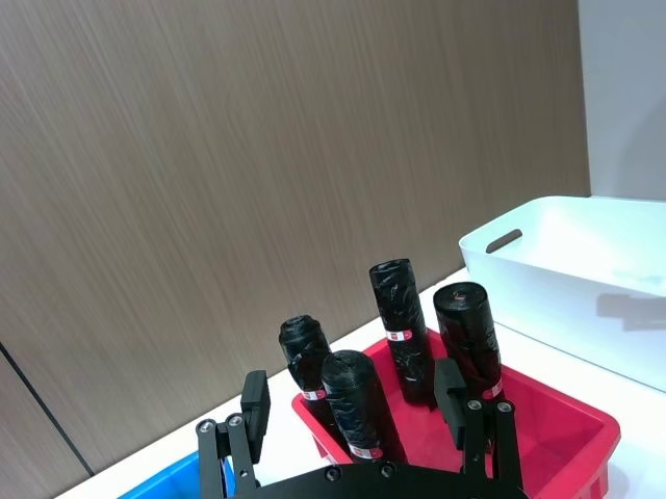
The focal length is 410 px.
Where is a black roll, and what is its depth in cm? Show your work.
Pixel: (355, 394)
Edge pixels: (335, 419), (386, 401)
Span in pixels = √((386 - 335)² + (419 - 401)²) = 54 px
Real span ≈ 4.1 cm
Depth = focal length × real span / span in pixels = 410 × 4.1 / 54 = 31.1 cm
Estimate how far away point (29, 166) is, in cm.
43.2
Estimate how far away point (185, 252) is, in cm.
51.8
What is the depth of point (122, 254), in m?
0.485
